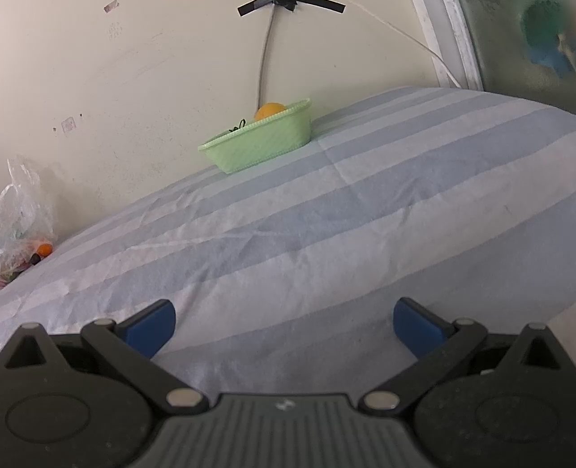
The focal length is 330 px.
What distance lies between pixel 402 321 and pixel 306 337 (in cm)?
5.1

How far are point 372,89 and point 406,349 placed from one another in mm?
589

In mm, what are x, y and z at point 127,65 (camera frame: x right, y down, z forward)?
(-309, -324, 527)

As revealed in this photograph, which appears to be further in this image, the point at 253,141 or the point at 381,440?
the point at 253,141

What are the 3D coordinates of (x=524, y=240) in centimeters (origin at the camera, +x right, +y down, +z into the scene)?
(12.4, 0.5, 14.2)

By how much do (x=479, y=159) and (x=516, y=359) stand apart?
0.204 meters

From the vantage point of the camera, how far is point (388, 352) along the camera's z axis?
13.0 centimetres

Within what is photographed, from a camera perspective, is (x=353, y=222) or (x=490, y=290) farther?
(x=353, y=222)

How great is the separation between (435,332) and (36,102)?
79.1cm

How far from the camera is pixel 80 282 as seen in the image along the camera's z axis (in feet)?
1.083

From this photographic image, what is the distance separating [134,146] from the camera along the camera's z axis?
0.603 metres

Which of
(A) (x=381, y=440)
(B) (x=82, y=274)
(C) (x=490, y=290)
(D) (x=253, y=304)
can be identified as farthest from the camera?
(B) (x=82, y=274)

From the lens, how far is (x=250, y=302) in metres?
0.194

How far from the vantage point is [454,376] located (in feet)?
0.218

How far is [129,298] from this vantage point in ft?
0.834

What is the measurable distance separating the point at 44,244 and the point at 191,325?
58.8 centimetres

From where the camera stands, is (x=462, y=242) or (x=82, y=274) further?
(x=82, y=274)

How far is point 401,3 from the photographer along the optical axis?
51.8cm

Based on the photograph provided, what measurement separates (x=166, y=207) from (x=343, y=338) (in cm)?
36.0

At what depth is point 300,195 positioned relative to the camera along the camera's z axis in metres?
0.289

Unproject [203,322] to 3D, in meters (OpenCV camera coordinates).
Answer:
(-0.052, 0.055, 0.195)

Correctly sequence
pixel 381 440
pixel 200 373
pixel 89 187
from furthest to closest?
pixel 89 187
pixel 200 373
pixel 381 440

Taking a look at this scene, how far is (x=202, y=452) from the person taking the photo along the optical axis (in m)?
0.043
